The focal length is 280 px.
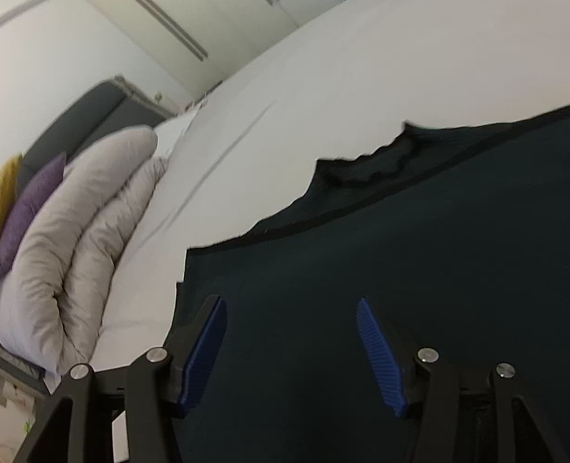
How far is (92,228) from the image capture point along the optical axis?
0.683 metres

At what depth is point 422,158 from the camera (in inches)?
7.62

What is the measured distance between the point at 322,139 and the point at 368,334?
279 millimetres

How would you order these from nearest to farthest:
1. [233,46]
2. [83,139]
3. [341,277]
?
[341,277], [83,139], [233,46]

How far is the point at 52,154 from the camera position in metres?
1.140

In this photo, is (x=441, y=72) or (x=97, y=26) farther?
(x=97, y=26)

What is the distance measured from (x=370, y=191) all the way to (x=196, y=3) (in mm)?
2285

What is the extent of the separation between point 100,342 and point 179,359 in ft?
2.053

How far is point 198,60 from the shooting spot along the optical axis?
198.6cm

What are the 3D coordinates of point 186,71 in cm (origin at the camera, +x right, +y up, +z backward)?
(-86.7, 139.1, -207.6)

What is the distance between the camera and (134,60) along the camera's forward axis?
6.069ft

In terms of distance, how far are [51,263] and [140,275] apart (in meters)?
0.297

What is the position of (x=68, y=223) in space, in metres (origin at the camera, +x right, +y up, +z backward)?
(-0.595, 0.018, -0.611)

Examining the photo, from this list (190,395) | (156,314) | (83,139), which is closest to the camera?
(190,395)

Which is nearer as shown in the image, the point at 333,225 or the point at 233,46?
the point at 333,225

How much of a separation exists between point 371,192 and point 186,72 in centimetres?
249.4

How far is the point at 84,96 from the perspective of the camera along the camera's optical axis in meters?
1.369

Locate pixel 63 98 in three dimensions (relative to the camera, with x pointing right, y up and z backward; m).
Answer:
(-1.570, 0.923, -1.368)

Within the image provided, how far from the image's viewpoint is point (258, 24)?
1682 mm

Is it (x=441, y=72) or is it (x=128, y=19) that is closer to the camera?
(x=441, y=72)

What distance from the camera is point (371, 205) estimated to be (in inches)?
8.12

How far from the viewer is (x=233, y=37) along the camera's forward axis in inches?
70.57

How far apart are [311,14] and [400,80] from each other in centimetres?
187.2
